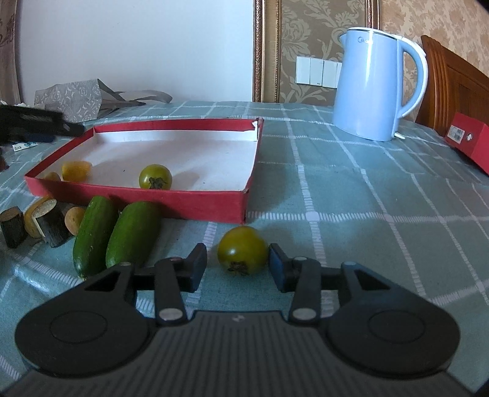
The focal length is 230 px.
(1) In Hebrew reading order, which of the round green tomato at (241, 248) or the cucumber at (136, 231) would be read last?
Solution: the cucumber
(2) Reading across the image the way English is read, which one comes earlier, the cucumber or the round green tomato at (241, 248)?
Solution: the cucumber
